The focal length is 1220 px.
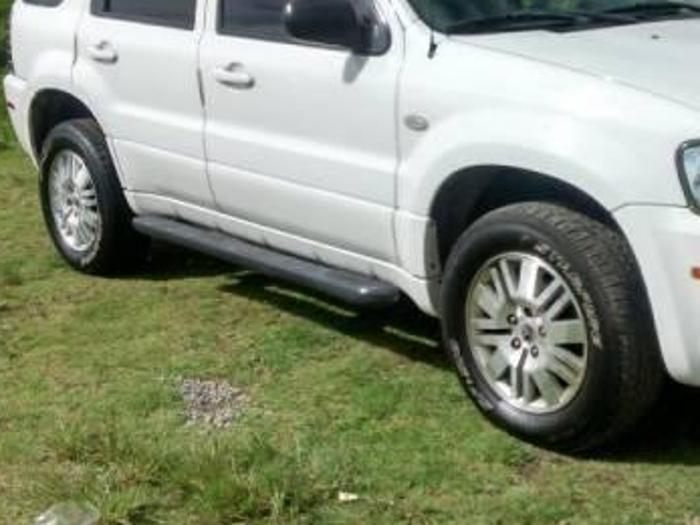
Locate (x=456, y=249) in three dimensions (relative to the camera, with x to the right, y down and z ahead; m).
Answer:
(0.36, -0.04, 4.07)

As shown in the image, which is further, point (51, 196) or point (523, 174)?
point (51, 196)

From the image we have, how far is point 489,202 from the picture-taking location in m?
4.27

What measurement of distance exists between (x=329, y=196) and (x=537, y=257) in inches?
40.8

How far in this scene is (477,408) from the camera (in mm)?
4306

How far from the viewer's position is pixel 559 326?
384 centimetres

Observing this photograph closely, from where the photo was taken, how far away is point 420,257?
14.1 ft

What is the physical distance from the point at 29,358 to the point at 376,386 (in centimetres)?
158

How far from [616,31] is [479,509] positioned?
177 centimetres

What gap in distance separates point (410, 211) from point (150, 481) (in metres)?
1.25

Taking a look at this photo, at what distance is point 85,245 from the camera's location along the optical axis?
6.33 m

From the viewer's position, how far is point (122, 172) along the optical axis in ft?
19.2

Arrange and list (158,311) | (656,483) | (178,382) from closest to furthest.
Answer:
1. (656,483)
2. (178,382)
3. (158,311)

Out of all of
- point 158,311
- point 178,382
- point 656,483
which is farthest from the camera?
point 158,311

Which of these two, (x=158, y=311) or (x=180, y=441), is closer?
(x=180, y=441)

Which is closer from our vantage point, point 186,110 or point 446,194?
point 446,194

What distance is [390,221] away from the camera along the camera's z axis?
4.37 m

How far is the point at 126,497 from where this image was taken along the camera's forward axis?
12.2 feet

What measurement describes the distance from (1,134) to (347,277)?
7.86 meters

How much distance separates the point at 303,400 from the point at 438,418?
1.78 feet

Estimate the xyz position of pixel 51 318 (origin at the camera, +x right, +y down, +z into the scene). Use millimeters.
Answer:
(-1385, 256, 5798)

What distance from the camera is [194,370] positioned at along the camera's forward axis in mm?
4956

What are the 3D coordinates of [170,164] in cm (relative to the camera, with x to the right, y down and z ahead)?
(-80, -44, 548)
